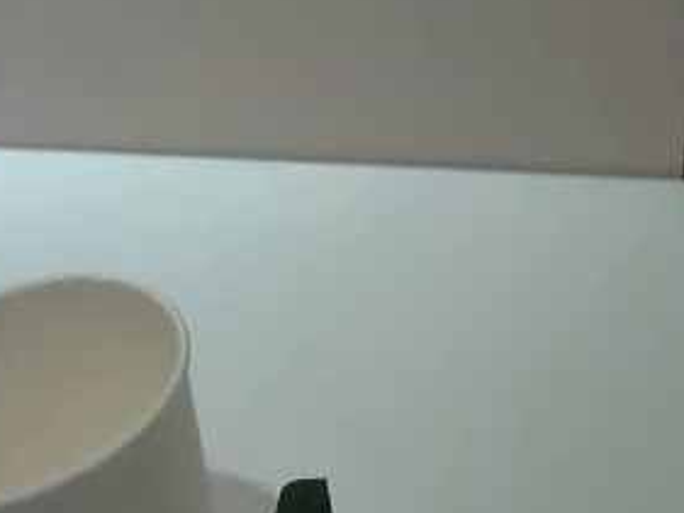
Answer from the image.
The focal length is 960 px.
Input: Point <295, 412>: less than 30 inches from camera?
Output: yes
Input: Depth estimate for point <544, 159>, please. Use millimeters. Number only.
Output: 518
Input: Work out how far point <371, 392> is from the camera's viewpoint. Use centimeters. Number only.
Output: 41.9
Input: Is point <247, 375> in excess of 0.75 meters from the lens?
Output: no
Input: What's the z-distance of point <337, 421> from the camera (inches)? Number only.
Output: 16.1
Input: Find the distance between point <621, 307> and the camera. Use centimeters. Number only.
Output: 43.3
